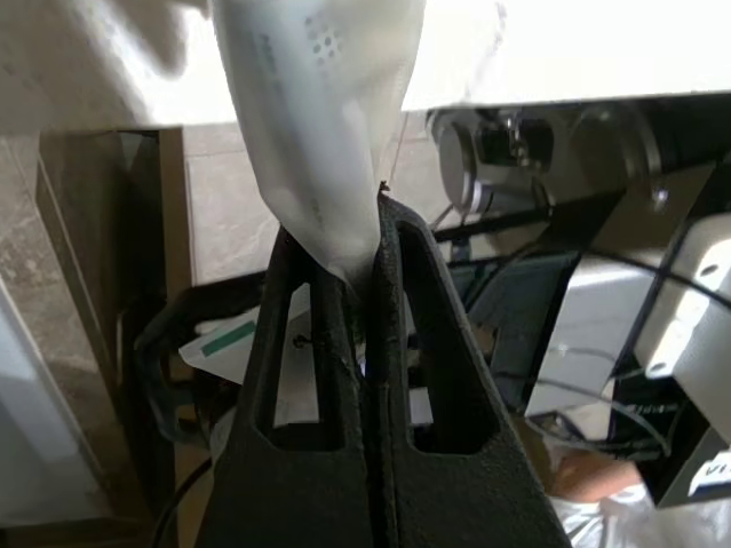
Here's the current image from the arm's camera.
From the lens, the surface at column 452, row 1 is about 22 cm away.
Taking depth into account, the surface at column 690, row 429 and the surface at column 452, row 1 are 40 cm apart.
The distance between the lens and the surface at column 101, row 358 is 69 cm.
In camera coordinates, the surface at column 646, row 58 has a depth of 26 cm.
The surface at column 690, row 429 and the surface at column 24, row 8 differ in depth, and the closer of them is the surface at column 24, row 8.
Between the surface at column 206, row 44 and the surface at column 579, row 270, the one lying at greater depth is the surface at column 579, row 270.
